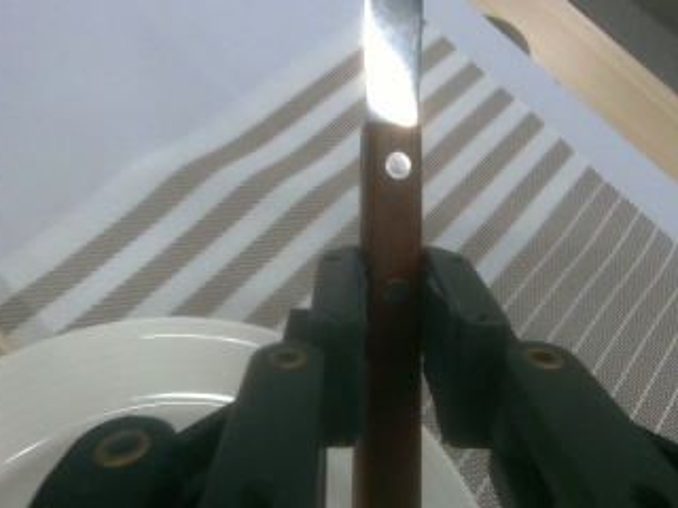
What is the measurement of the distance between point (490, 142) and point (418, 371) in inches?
7.68

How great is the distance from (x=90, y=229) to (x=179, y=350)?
0.256 ft

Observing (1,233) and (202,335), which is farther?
(1,233)

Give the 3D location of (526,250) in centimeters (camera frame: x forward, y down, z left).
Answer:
(23.1, -0.2, -9.5)

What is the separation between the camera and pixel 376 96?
0.087 m

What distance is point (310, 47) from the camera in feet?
0.823

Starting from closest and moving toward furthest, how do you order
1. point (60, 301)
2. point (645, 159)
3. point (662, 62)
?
point (60, 301)
point (645, 159)
point (662, 62)

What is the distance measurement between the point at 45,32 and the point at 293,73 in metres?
0.120

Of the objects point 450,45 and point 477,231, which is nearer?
point 477,231

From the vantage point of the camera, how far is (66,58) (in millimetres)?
221

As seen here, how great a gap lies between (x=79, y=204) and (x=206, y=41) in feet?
0.351

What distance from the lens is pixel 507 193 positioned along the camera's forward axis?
0.242m

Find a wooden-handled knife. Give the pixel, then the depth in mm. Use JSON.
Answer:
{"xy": [388, 202], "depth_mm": 86}

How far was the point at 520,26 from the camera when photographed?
30.5cm

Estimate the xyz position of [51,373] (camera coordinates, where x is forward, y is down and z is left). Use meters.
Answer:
(0.144, 0.037, 0.089)

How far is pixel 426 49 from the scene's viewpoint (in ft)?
0.873

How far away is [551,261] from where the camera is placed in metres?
0.232

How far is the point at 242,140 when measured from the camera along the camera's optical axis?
8.79 inches
